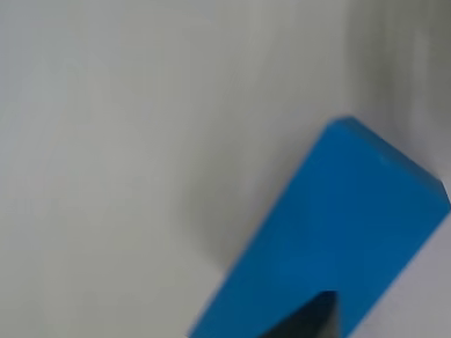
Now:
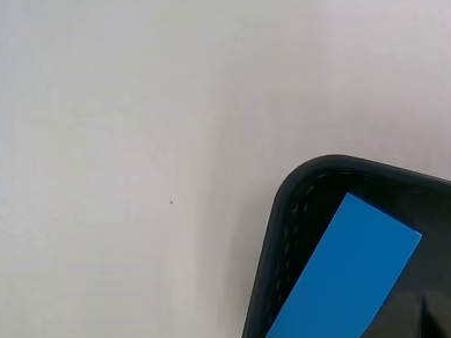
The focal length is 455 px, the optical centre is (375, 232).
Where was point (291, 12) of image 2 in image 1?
out of view
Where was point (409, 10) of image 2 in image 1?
out of view
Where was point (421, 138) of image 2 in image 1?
out of view
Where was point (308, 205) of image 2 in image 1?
out of view
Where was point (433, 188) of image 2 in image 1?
moved
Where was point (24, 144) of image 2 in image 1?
out of view
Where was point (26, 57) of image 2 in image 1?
out of view
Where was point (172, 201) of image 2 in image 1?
out of view
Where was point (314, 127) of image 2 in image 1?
out of view
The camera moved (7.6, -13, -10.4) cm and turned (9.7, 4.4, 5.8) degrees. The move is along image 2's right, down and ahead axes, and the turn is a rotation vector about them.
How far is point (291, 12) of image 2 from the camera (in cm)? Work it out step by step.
In image 1: out of view, so can't triangulate
Depth by eye ≈ 24.6 cm
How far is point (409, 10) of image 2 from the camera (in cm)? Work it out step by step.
In image 1: out of view, so can't triangulate
Depth by eye ≈ 24.9 cm
